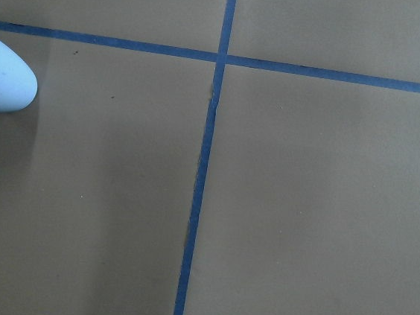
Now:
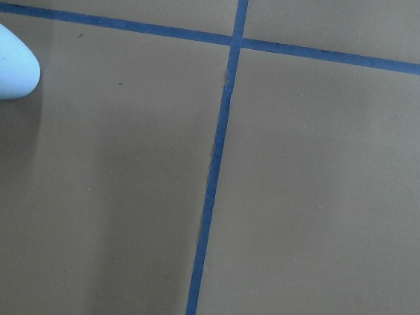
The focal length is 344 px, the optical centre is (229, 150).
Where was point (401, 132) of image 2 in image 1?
[375, 142]
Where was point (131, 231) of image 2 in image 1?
[121, 237]
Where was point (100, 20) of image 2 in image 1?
[94, 38]
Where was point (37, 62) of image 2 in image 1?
[35, 77]
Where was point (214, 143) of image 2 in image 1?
[201, 153]
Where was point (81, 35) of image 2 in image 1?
[76, 52]
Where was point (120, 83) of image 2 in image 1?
[112, 97]
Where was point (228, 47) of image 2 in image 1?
[214, 63]
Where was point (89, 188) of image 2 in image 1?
[82, 196]
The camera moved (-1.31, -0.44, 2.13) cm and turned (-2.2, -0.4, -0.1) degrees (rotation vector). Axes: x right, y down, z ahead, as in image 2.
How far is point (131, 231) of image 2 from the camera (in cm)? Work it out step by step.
Same point in image 1: (121, 237)
Lens distortion: small
Corrected for the turn = (121, 237) rotated by (2.2, 0.4, 0.1) degrees = (124, 223)
Parallax in y = 223 - 231 = -8 px, too small to triangulate
Depth ≈ 35.1 cm
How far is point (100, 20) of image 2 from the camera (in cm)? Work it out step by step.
Same point in image 1: (94, 38)
Lens distortion: small
Corrected for the turn = (94, 38) rotated by (2.2, 0.4, 0.1) degrees = (95, 23)
Parallax in x = 95 - 100 = -5 px, too small to triangulate
Depth ≈ 35.5 cm
